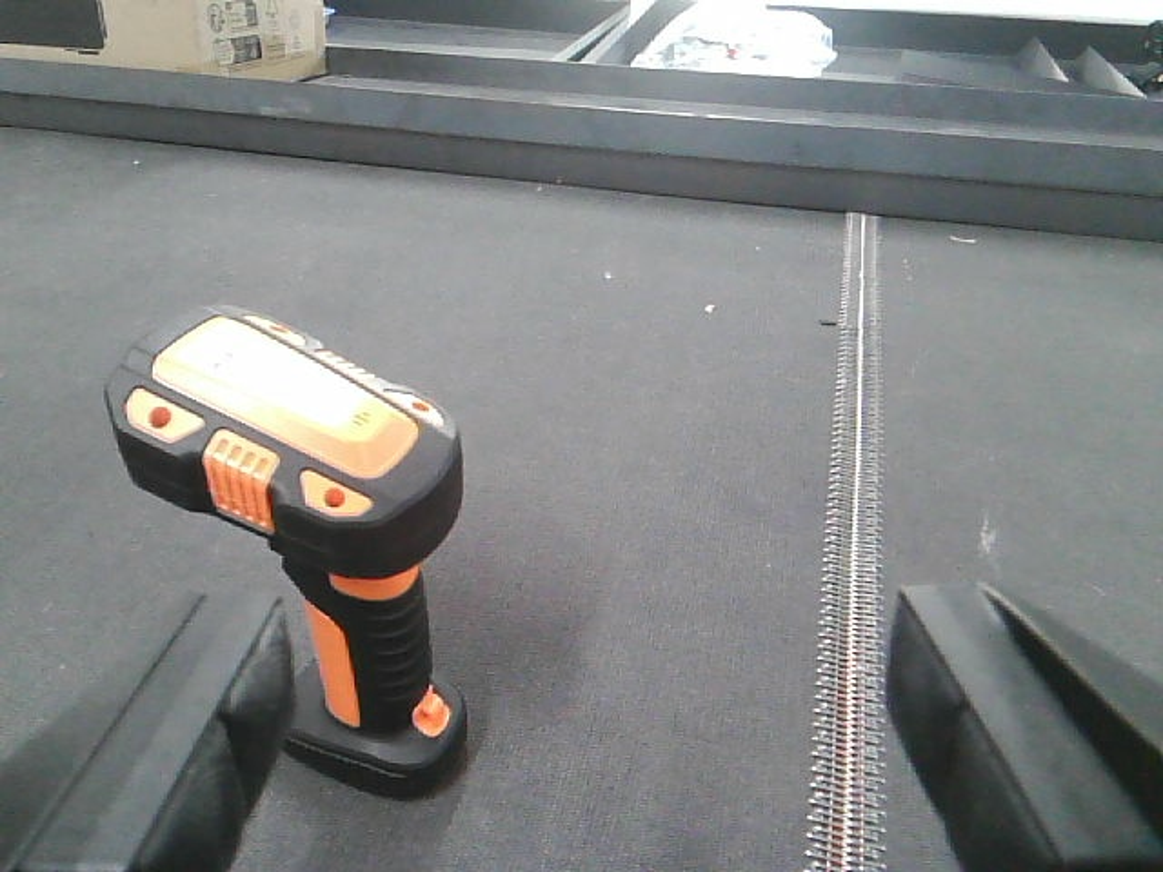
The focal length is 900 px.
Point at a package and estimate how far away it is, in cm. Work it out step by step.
Pixel: (749, 37)
Edges: (660, 31), (831, 42)
Size in pixels = √((831 − 660)² + (42 − 31)²) = 171 px
Real size ≈ 27.4 cm
Depth = focal length × real size ÷ size in pixels = 900 × 27.4 ÷ 171 = 144.2 cm
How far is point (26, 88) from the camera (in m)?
0.967
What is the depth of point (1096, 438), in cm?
55.1
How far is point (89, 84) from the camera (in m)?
0.949
